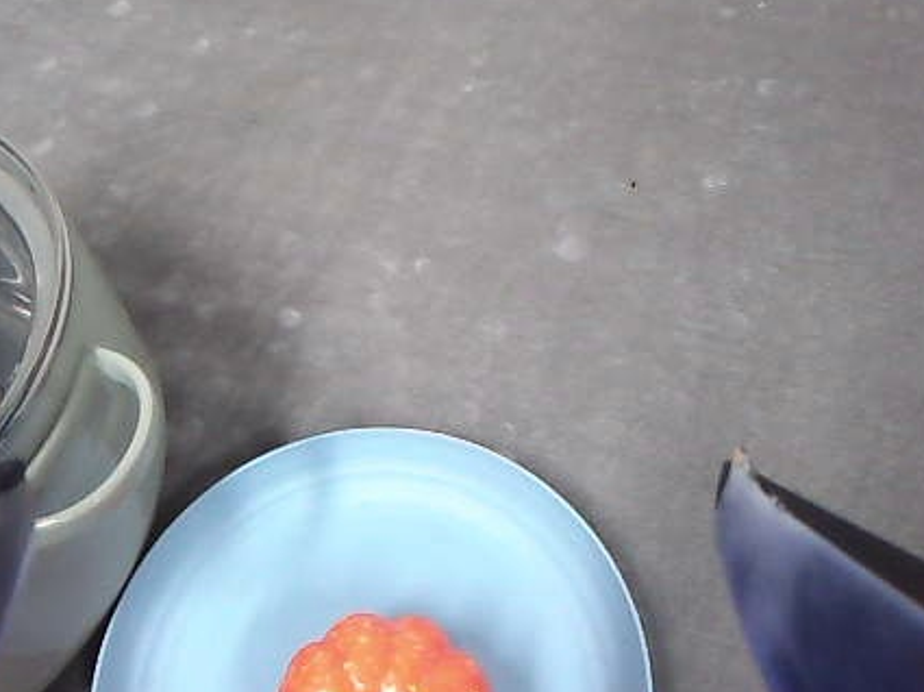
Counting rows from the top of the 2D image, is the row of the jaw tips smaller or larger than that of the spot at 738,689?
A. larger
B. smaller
B. smaller
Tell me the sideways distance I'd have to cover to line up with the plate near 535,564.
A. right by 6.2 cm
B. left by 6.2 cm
A. right by 6.2 cm
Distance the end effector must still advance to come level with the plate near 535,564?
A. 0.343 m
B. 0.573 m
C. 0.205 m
C. 0.205 m
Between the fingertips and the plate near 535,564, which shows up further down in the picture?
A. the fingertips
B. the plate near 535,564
B. the plate near 535,564
